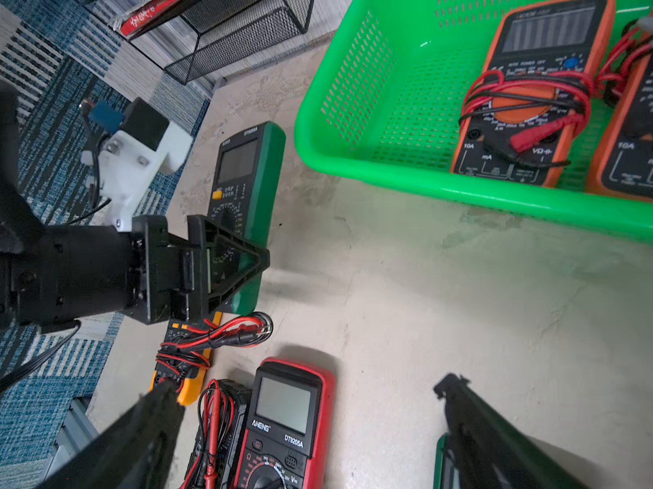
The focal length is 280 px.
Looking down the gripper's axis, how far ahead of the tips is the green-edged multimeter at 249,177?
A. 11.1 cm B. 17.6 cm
B.
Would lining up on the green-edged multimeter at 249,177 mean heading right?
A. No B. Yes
A.
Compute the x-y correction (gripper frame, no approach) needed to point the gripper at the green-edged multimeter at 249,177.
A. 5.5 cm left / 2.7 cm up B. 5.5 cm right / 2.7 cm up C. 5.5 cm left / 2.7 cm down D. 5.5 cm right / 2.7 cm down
A.
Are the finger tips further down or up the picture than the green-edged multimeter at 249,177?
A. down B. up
A.
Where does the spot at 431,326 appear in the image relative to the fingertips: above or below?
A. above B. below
A.
